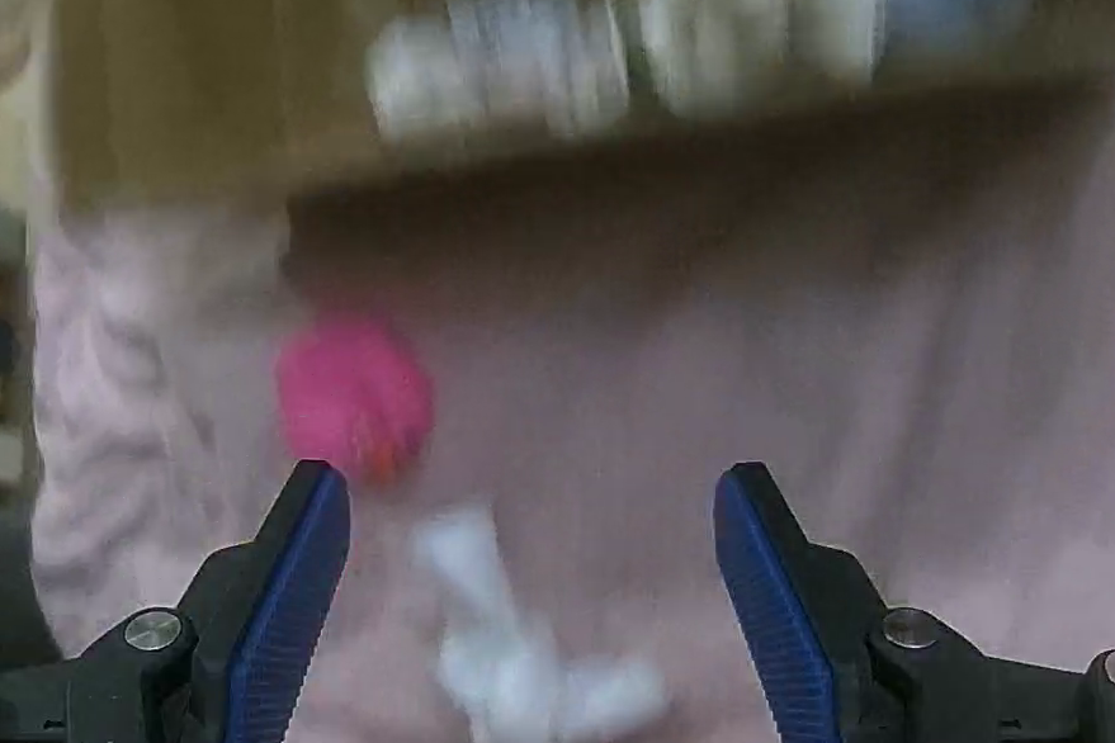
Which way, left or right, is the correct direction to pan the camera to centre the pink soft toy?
Left
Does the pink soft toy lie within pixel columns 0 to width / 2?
Yes
